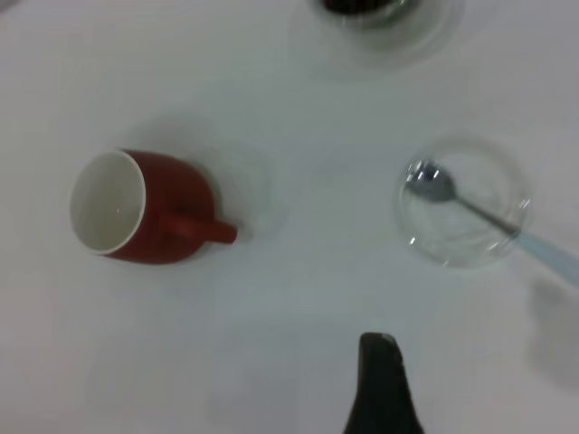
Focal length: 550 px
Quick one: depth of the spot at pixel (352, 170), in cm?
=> The camera is 42.0 centimetres from the spot at pixel (352, 170).
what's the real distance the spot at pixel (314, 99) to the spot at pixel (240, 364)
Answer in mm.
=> Best guess: 222 millimetres.
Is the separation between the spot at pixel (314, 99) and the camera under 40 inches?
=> yes
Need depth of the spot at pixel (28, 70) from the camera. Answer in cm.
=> Roughly 61.0 centimetres from the viewpoint.
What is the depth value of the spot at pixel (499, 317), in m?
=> Looks like 0.360 metres.
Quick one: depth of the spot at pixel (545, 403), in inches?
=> Depth: 13.5 inches.
